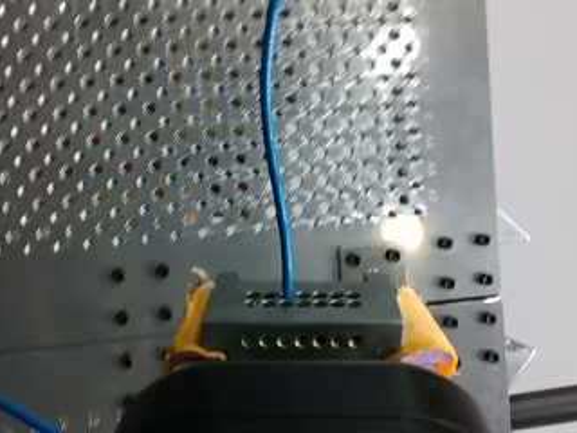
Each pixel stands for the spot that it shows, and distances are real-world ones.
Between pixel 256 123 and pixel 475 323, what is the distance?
22.5 cm

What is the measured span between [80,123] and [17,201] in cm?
6.9

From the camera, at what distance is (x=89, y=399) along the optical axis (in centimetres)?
38.6

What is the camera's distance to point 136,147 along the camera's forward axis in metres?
0.387

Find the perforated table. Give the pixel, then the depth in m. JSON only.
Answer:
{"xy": [45, 136], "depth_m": 0.380}

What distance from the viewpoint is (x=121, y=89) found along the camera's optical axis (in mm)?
385

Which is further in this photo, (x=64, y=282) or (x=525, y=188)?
(x=525, y=188)

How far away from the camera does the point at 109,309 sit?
1.269 feet

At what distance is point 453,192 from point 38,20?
0.319 meters

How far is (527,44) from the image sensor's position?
42.5 centimetres

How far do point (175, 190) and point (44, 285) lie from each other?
0.370 ft

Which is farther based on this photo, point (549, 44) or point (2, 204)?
point (549, 44)

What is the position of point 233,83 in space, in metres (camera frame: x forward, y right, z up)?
(0.392, -0.039, 0.095)

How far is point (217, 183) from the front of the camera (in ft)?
1.290

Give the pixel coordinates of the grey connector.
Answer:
(303, 313)

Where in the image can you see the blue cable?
(273, 154)

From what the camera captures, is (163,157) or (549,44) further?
(549,44)

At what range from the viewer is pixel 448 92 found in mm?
409

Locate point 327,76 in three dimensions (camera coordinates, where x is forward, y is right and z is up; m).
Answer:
(0.399, 0.028, 0.102)

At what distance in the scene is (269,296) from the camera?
11.4 cm
